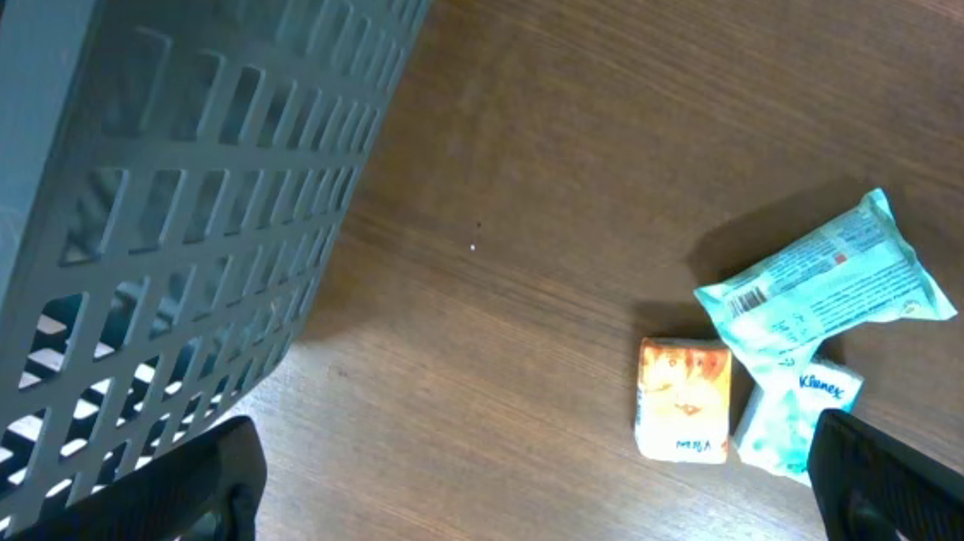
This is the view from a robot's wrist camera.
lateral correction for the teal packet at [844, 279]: right
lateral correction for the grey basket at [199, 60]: left
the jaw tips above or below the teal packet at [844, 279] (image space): below
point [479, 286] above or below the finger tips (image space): above
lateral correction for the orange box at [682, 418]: right
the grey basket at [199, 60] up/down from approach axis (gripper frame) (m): up 0.051
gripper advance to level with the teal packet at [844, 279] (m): 0.209
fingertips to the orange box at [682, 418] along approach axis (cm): 19.4
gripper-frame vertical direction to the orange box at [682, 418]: down
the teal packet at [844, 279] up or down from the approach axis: down
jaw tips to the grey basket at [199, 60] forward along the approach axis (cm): 9.8
